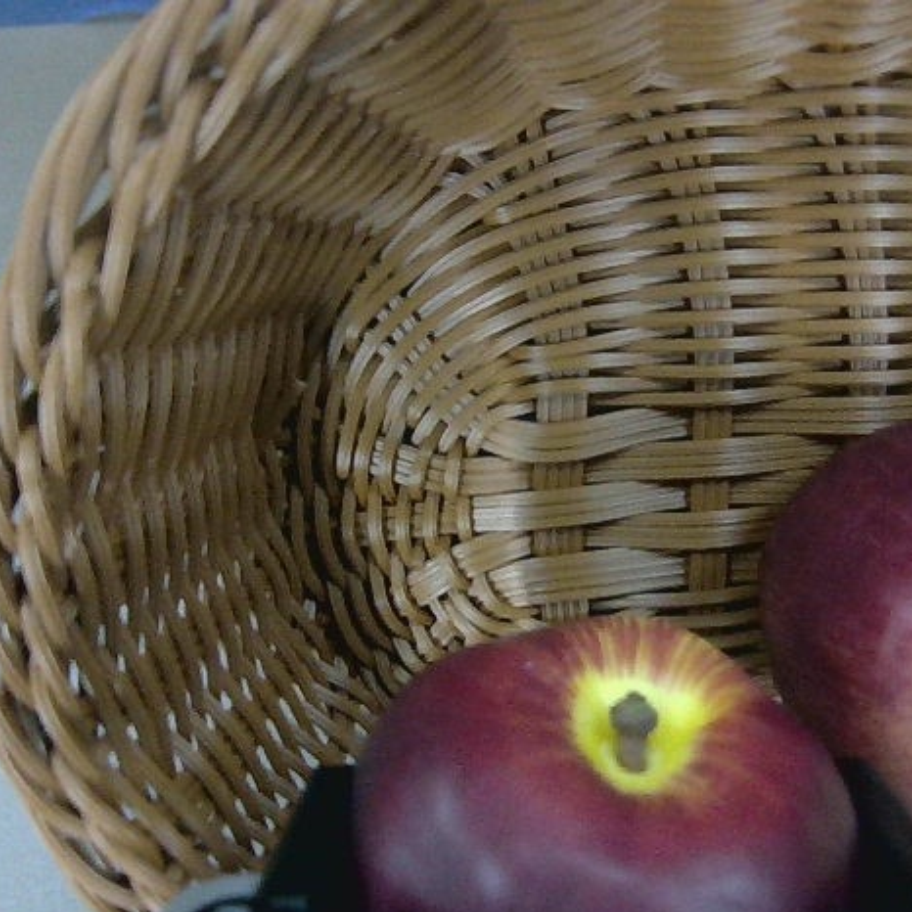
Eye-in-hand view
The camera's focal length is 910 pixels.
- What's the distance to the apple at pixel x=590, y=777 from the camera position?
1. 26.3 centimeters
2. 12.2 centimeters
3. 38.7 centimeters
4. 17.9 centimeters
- 2.
